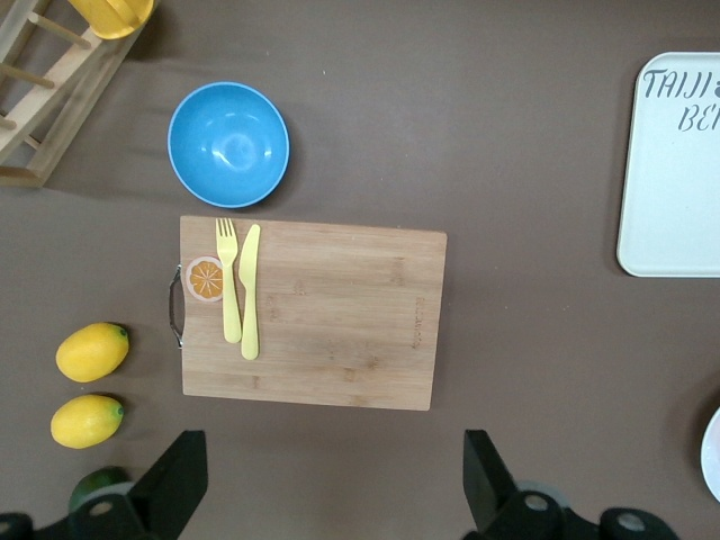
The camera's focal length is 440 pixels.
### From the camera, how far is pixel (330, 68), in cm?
51.0 cm.

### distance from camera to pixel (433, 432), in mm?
595 mm.

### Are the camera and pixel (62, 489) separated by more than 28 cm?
Yes.

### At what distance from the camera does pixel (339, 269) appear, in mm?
543 mm.

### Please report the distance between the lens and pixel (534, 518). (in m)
0.098 m.

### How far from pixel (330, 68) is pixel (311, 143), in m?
0.089 m.

